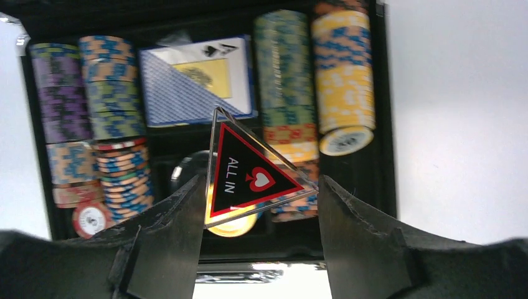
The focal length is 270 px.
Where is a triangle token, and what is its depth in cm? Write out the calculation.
Position in the image: (253, 185)
Opposite edges: (234, 119), (262, 210)
Size in pixels = sqrt((262 - 234)^2 + (210 - 119)^2) = 95 px
True size ≈ 5.1 cm
Depth = focal length * true size / size in pixels = 270 * 5.1 / 95 = 14.5 cm
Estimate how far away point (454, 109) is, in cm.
22.4
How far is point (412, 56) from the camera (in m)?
0.223
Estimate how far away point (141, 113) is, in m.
0.226
